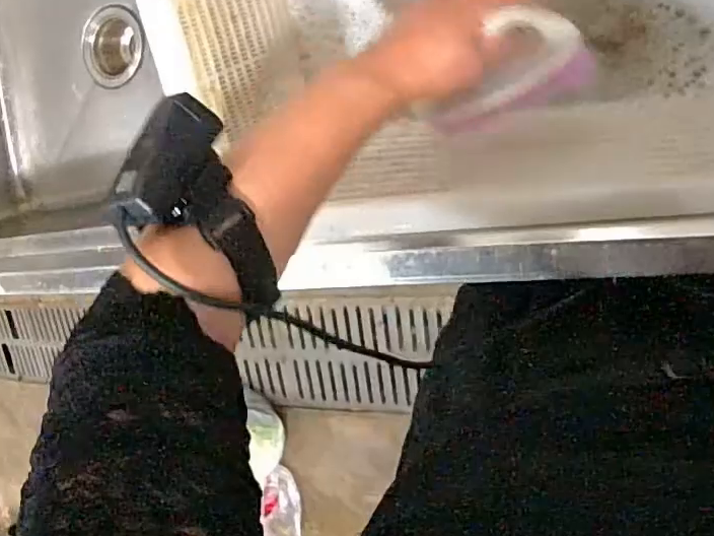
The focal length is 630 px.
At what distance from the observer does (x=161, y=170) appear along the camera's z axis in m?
0.28

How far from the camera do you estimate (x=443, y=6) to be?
376 millimetres

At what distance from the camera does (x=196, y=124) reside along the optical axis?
297 mm

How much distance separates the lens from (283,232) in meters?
0.33

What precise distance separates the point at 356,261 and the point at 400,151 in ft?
0.34

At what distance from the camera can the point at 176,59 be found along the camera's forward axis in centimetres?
46.2

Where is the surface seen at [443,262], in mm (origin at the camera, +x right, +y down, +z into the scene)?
(64, -4, 464)

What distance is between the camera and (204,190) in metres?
0.30

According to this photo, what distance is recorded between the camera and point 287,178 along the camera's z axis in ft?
1.06

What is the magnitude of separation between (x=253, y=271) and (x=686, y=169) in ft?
1.03

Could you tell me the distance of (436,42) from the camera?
371mm

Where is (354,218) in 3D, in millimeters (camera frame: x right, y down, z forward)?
(-2, -38, 479)

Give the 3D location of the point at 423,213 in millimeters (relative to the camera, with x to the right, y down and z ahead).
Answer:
(49, -40, 462)

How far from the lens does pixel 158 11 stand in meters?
0.44
